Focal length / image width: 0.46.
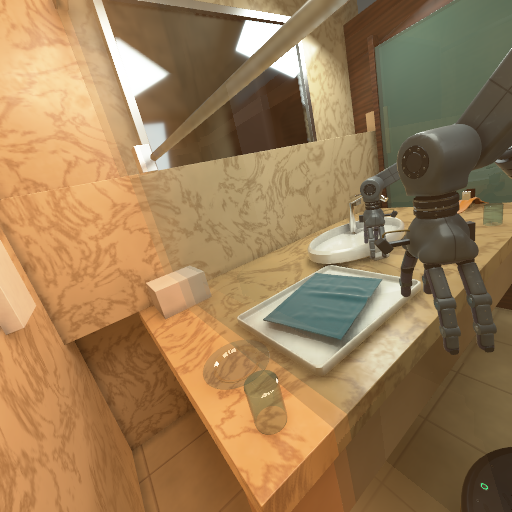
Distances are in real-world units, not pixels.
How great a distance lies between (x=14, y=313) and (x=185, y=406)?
1328 millimetres

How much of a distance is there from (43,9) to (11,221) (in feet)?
3.017

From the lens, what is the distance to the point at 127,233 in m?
1.133

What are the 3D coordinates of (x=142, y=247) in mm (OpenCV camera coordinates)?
(-528, -40, 1175)

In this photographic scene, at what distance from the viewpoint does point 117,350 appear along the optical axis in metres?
1.366

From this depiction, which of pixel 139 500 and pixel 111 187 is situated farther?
pixel 139 500

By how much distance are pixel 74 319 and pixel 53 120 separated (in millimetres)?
876

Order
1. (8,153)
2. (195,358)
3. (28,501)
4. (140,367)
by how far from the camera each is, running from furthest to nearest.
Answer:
(140,367)
(8,153)
(195,358)
(28,501)

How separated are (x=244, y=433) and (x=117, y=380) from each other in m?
1.200

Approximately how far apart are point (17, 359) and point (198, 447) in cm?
116.3

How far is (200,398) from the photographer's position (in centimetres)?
60.5

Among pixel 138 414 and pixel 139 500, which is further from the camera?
pixel 138 414

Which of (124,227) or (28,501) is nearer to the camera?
(28,501)

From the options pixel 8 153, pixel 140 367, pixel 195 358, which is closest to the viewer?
pixel 195 358

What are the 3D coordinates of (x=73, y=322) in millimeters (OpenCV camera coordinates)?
(-763, 278, 1056)

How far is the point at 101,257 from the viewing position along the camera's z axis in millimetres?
1087

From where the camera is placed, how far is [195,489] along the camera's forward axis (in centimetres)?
120.1

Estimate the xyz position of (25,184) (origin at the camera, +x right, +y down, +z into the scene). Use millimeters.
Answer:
(-992, -308, 1087)

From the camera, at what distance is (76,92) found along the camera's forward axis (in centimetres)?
114.9

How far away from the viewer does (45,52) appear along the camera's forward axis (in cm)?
107.7

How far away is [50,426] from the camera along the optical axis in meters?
0.619

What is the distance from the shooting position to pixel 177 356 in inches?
30.98

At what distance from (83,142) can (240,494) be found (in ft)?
5.805
